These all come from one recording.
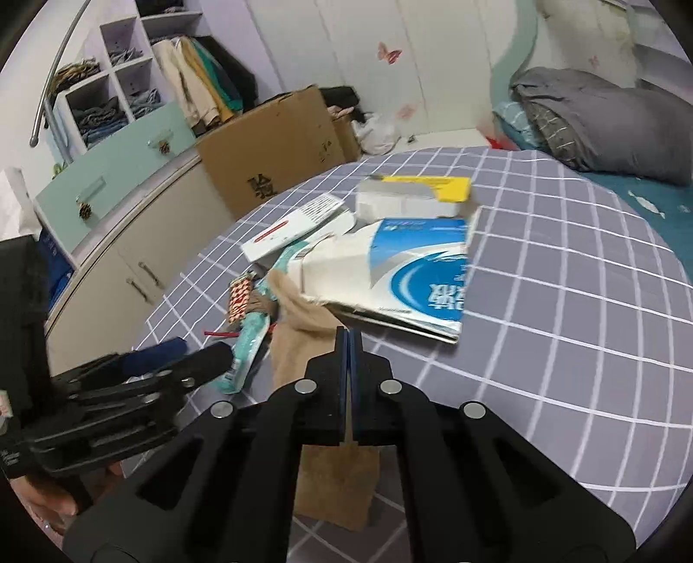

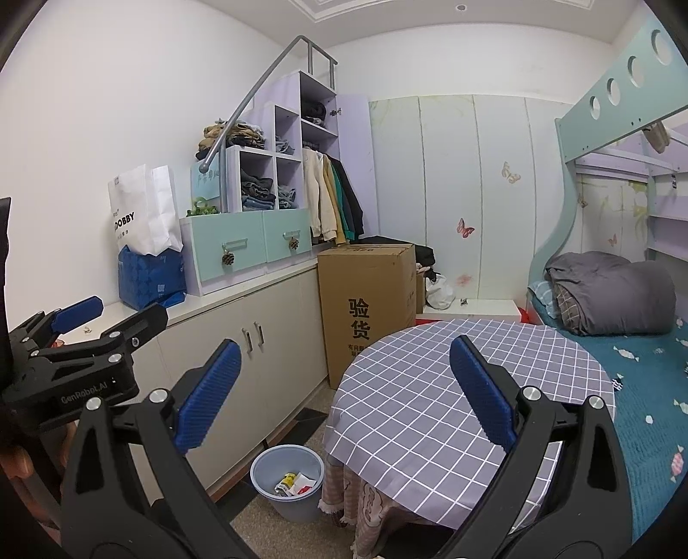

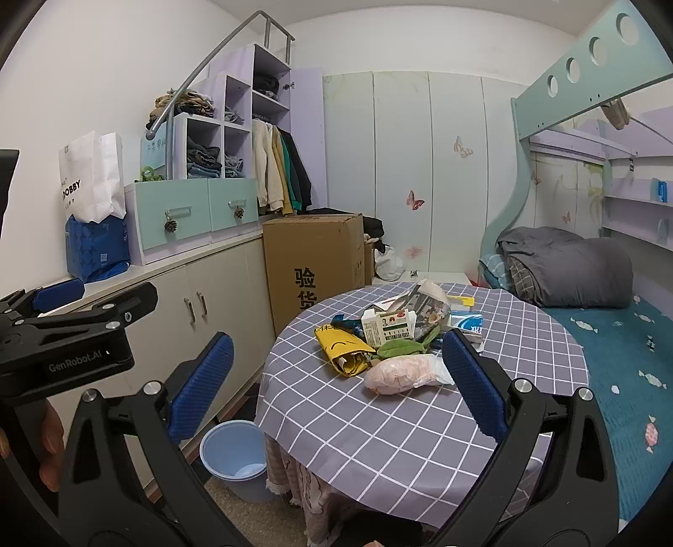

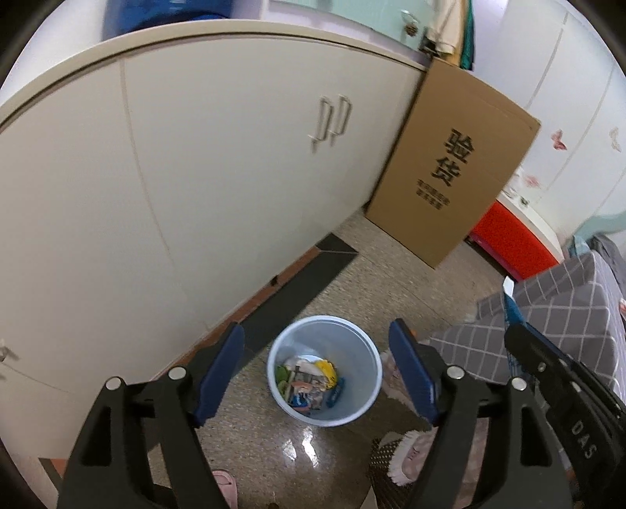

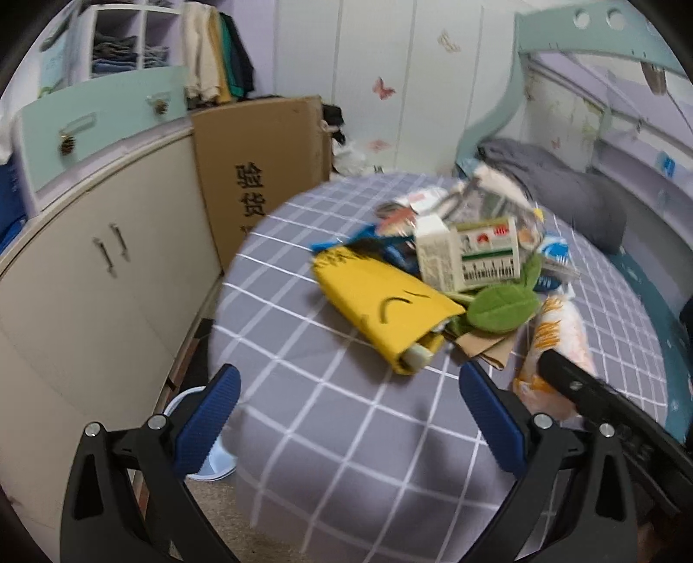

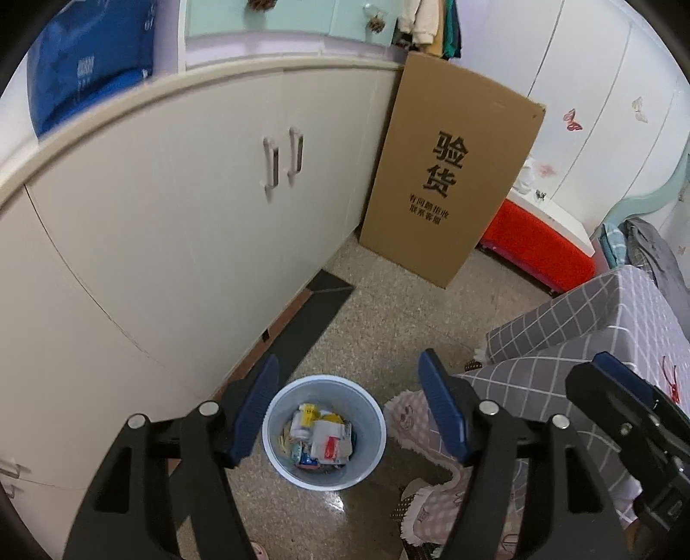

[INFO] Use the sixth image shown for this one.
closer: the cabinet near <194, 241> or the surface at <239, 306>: The cabinet near <194, 241>
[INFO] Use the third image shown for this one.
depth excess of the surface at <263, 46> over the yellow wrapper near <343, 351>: 87 cm
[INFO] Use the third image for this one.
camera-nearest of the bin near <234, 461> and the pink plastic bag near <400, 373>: The pink plastic bag
